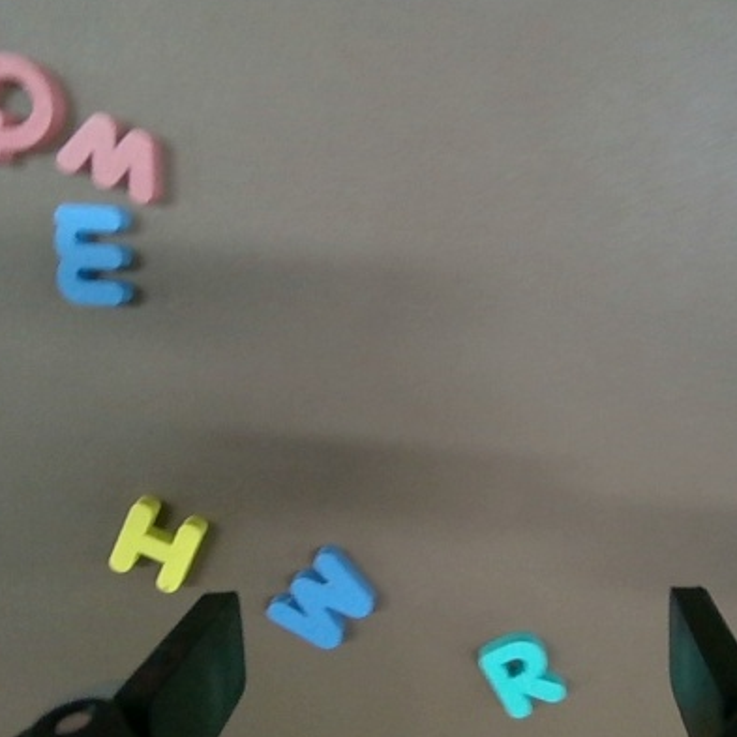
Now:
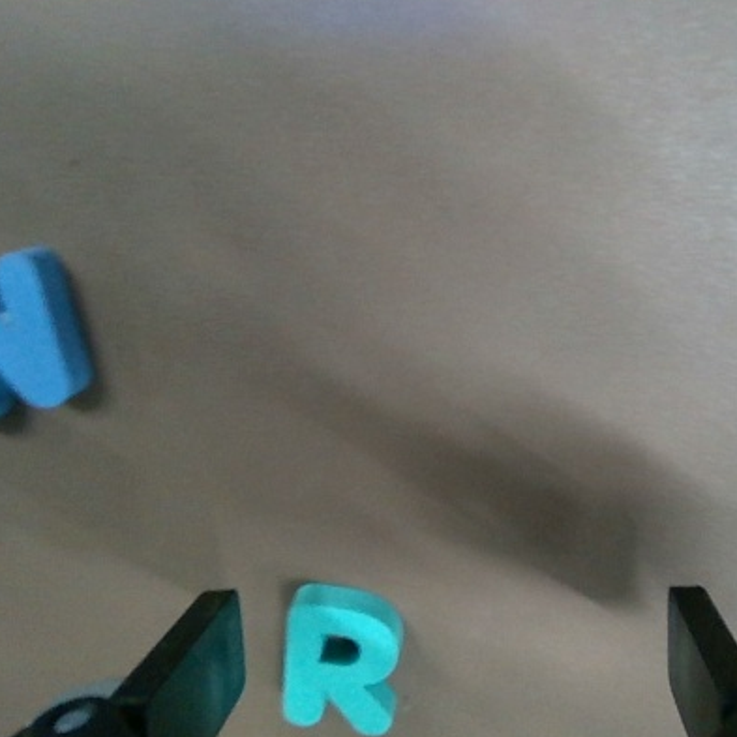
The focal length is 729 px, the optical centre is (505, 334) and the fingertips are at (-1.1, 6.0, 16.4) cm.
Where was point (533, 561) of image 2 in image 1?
[622, 580]
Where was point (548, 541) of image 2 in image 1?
[629, 560]
